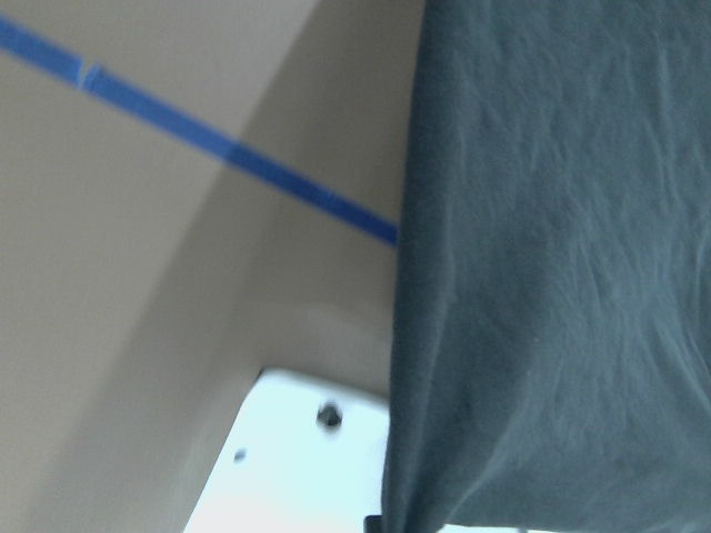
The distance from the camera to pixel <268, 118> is 9.1 inches.
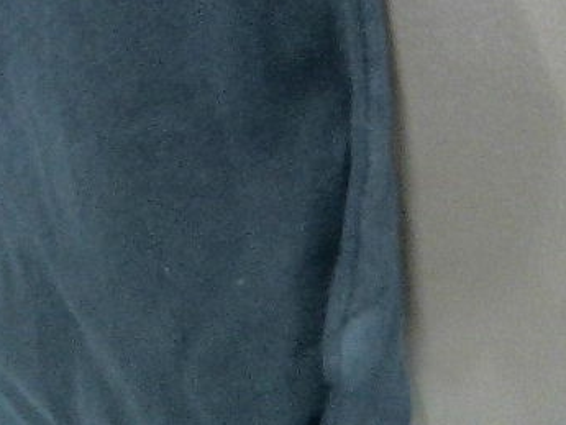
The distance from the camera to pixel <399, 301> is 6.5 inches.
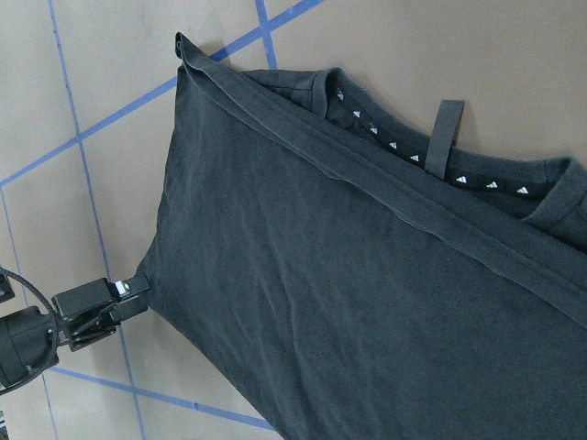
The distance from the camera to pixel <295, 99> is 14.6 inches.
